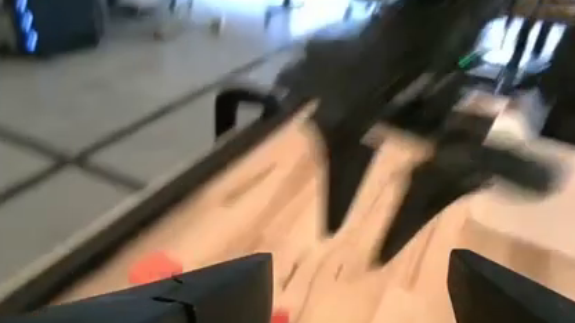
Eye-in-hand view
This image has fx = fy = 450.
<question>In this picture, how far from the camera is the surface at 174,105? Roughly is fine. Reply in plain English.</question>
<answer>Its depth is about 2.6 meters.</answer>
<question>Depth-wise, the surface at 237,6 or the surface at 67,79: which comes first? Reply in plain English.</question>
<answer>I'd say the surface at 67,79.</answer>
<question>how far the surface at 134,7 from the surface at 448,192
Roughly is fine. Reply in plain English.</question>
<answer>That's roughly 4.2 meters.</answer>
<question>distance from the surface at 350,71 to the surface at 67,79? Roughly is fine. Reply in plain English.</question>
<answer>My estimate is 3.0 meters.</answer>
<question>How much further from the camera does the surface at 134,7 appear to be than the surface at 350,71? Roughly is fine. Reply in plain English.</question>
<answer>I'd say 3.7 meters.</answer>
<question>What's farther from the viewpoint: the surface at 418,279 or the surface at 448,192? Reply in plain English.</question>
<answer>The surface at 418,279 is farther.</answer>
